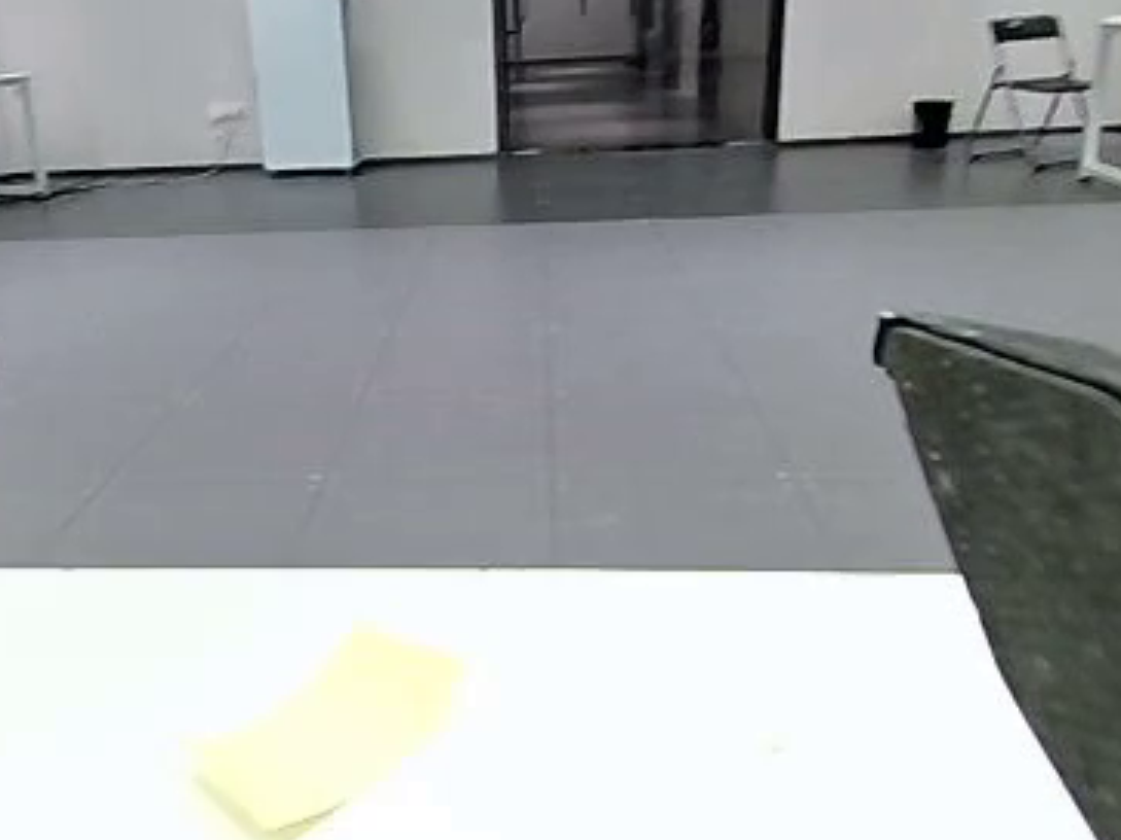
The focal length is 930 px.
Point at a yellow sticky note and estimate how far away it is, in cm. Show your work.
Position in the image: (372, 705)
Edge pixels: (228, 805), (442, 652)
Size in pixels = sqrt((442 - 228)^2 + (805 - 652)^2) = 263 px
Actual size ≈ 8.9 cm
Depth = focal length * actual size / size in pixels = 930 * 8.9 / 263 = 31.5 cm
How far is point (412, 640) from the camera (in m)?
0.36
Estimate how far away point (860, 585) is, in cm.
38.0
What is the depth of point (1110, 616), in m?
0.07
